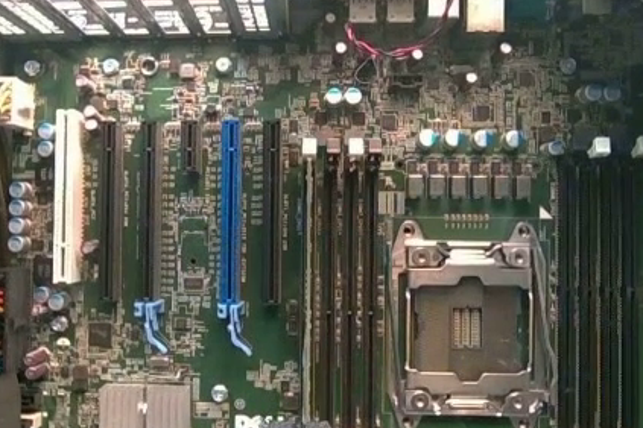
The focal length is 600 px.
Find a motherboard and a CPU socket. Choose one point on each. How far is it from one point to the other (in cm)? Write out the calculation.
Motherboard: pixel (394, 254), depth ≈ 29.6 cm
CPU socket: pixel (471, 354), depth ≈ 29.0 cm
Offset across the image ≈ 6.1 cm
Depth offset = 29.6 - 29.0 = 0.6 cm
Total distance = √(offset across the image² + depth offset²) = √(6.1² + 0.6²) = 6.1 cm
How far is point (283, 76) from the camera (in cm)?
30.4
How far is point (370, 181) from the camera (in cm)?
29.6
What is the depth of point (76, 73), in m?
0.31
